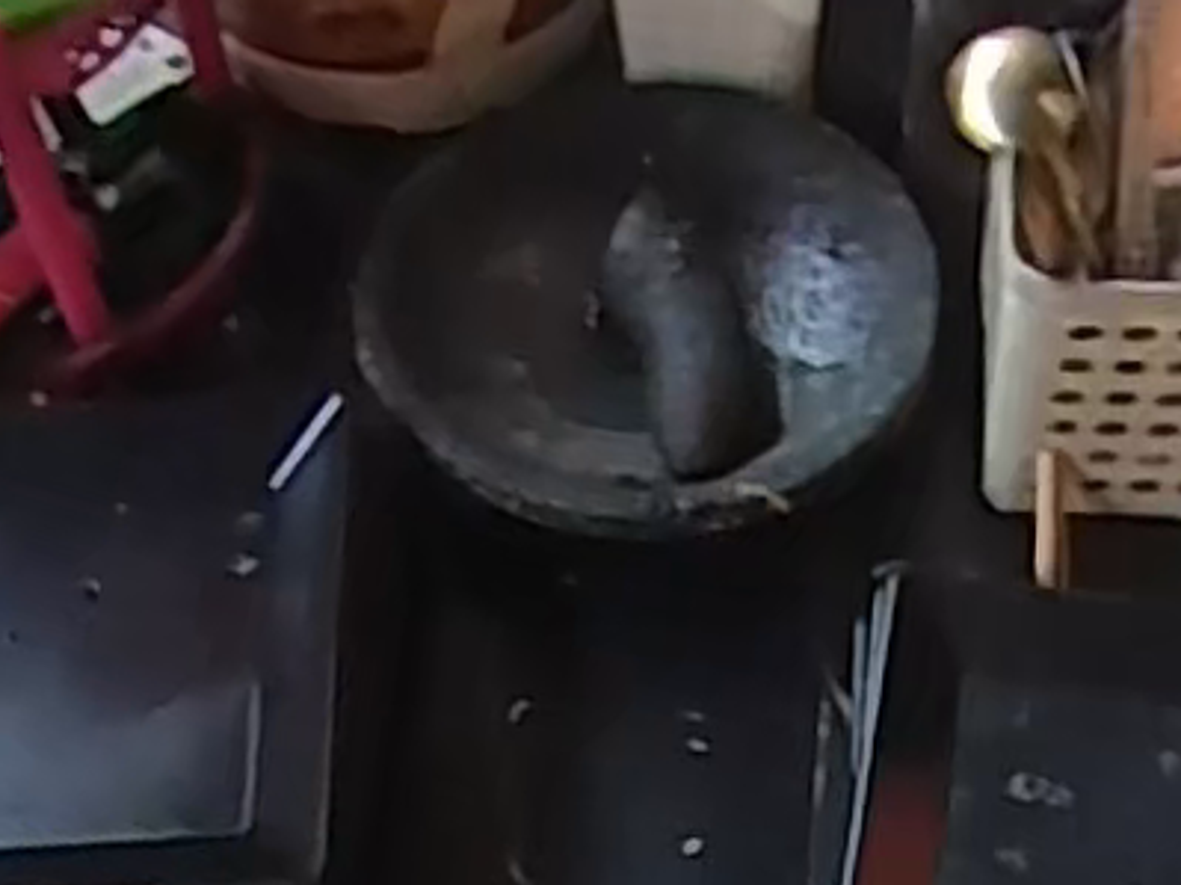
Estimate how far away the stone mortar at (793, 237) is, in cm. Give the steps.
Edge pixels: (352, 308), (937, 308)
Actual span ≈ 23.5 cm
Span in the image = 937 - 352 = 585 px
Focal length ≈ 1850 px
Depth = focal length · actual span / span in the image = 1850 · 23.5 / 585 = 74.3 cm
